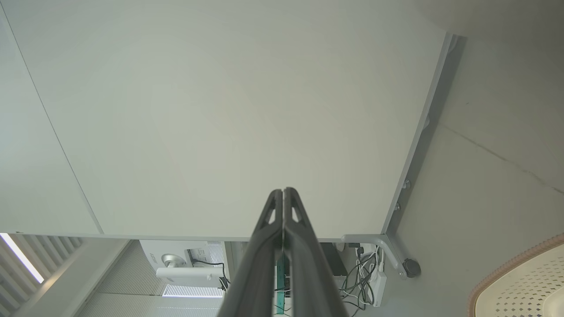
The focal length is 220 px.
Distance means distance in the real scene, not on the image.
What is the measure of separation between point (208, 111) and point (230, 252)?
737mm

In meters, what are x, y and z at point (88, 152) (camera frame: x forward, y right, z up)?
(0.707, -0.649, 0.079)

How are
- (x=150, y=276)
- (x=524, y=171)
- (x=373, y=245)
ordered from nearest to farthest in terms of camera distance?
(x=524, y=171) < (x=373, y=245) < (x=150, y=276)

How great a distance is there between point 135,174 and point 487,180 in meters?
1.06

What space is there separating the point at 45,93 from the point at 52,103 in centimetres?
3.0

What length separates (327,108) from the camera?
2.193 feet

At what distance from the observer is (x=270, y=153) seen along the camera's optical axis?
738 millimetres

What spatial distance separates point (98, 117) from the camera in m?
0.65

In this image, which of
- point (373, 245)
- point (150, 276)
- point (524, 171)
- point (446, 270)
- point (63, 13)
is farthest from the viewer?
point (150, 276)

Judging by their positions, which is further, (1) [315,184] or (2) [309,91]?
(1) [315,184]

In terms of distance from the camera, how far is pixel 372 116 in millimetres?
685

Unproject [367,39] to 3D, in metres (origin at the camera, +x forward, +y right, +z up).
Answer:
(0.581, 0.233, 0.375)

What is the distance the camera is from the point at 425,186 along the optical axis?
769 millimetres

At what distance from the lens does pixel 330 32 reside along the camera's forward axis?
57.2 centimetres

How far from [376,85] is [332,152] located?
0.24 metres

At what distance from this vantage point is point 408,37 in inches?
22.87

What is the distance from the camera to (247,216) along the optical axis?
2.844 ft

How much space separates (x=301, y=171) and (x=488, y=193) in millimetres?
517

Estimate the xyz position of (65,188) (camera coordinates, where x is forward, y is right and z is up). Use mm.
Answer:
(767, -796, -43)

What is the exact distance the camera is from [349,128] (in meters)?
0.70

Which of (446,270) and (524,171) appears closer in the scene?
(524,171)

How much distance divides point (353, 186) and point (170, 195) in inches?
26.96

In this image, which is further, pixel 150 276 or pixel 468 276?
pixel 150 276
